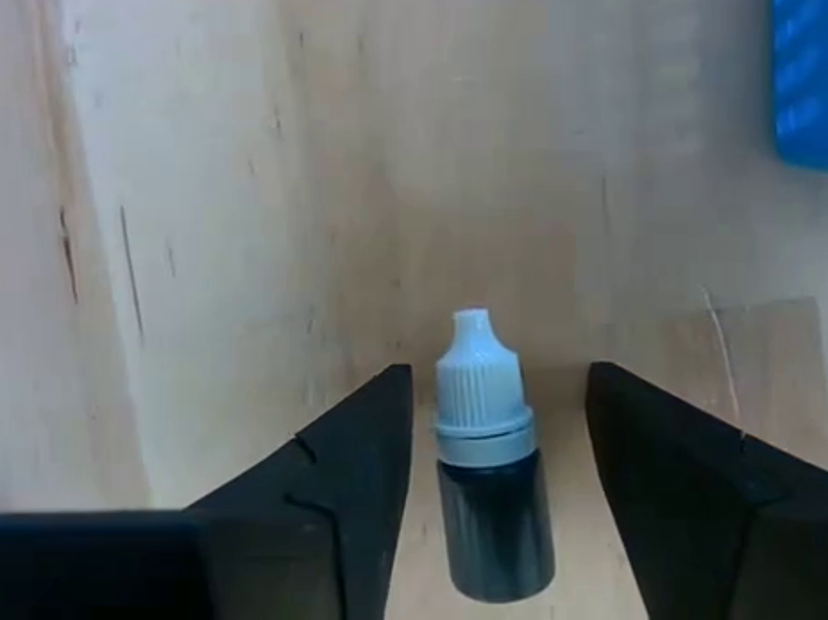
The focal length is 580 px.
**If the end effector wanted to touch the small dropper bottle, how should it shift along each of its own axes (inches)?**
Should be 0.2 inches left, 0.2 inches down and 0.7 inches back.

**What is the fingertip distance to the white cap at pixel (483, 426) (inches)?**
Something like 0.6 inches.

